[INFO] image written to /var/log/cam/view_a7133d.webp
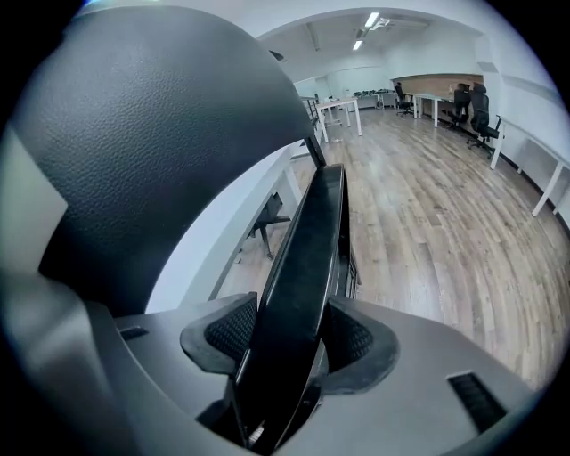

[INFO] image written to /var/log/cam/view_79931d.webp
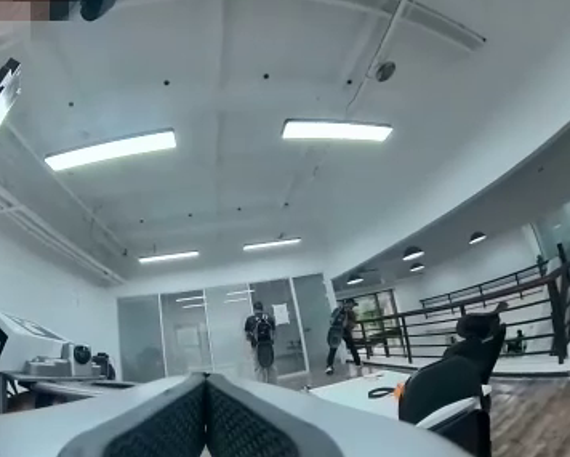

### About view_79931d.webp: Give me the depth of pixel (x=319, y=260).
about 624.9 cm

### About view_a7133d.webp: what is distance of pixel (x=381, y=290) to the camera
about 60.6 cm

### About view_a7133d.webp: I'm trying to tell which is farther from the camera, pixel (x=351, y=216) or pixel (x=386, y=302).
pixel (x=351, y=216)

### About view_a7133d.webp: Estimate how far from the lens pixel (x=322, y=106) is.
about 197.7 cm

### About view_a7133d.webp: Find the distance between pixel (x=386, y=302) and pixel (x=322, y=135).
about 259.4 cm

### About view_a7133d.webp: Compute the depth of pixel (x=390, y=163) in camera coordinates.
about 105.8 cm

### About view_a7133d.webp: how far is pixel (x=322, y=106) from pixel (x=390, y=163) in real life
about 192.8 cm

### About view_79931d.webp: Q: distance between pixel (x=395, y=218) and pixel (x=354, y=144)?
about 138.4 cm

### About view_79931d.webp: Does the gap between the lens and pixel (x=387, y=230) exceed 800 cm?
nope

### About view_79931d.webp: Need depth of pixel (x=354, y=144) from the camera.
about 386.9 cm

